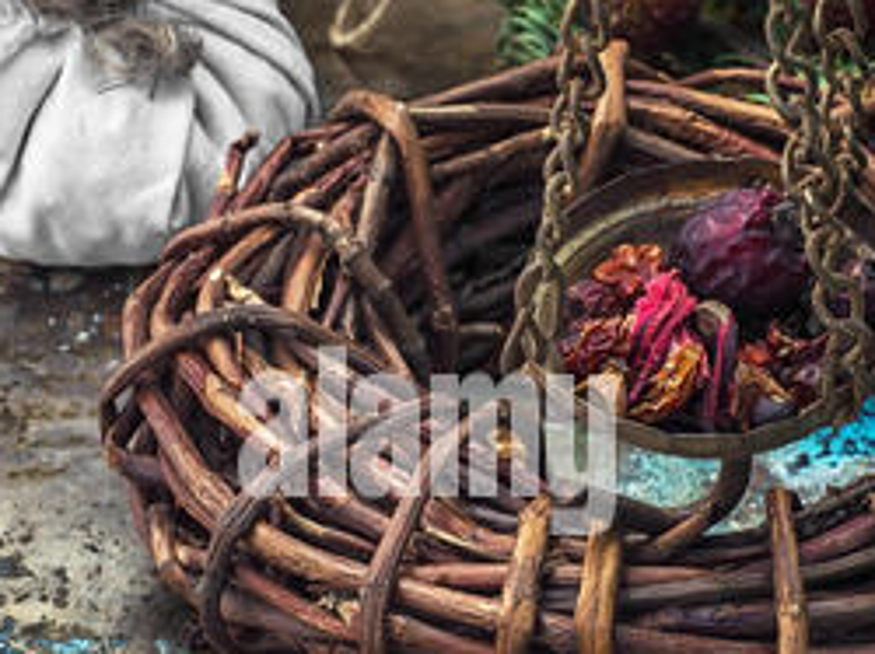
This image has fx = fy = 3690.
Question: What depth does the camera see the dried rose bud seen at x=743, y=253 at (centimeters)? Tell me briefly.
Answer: Close to 69.0 cm.

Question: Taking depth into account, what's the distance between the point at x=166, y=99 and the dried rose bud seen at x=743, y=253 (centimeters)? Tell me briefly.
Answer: approx 16.2 cm

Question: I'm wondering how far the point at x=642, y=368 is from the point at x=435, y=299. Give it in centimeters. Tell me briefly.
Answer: The distance is about 9.3 cm.

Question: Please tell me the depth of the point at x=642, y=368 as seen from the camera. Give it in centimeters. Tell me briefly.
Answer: 66.4 cm, roughly.

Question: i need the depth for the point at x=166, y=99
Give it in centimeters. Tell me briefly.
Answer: Depth: 79.7 cm.

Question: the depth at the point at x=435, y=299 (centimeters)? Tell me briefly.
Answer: Its depth is about 74.7 cm.

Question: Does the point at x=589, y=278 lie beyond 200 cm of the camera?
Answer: No

